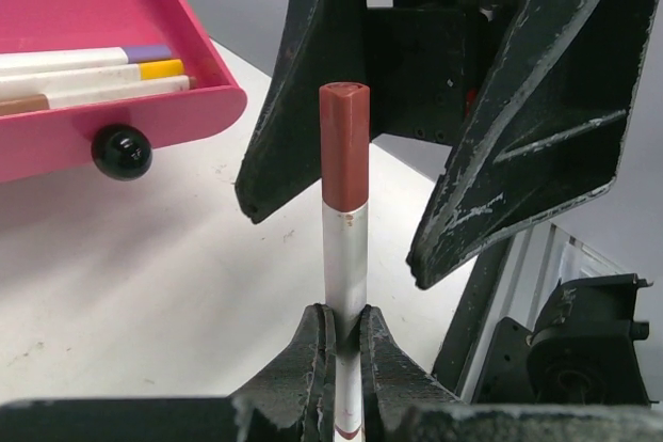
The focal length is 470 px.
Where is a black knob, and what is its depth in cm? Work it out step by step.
Pixel: (122, 148)
Opposite edges: (122, 124), (122, 179)
Apparent span = 179 - 124 = 55 px
Physical span ≈ 2.9 cm
Distance = focal length × physical span / apparent span = 470 × 2.9 / 55 = 24.8 cm
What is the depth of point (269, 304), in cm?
36.6
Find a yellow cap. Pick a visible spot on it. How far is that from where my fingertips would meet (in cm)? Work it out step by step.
Where the fingertips would meet: at (351, 318), depth ≈ 14.9 cm
Yellow cap: at (162, 68), depth ≈ 29.8 cm
Ahead = object depth - fingertip depth = 29.8 - 14.9 = 14.9 cm
Right of the fingertips ≈ -12.4 cm
Down from the fingertips ≈ -14.3 cm
Total distance = √(ahead² + right² + down²) = √(14.9² + (-12.4)² + (-14.3)²) = 24.1 cm
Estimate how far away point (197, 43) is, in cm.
30.7
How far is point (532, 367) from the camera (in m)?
0.31
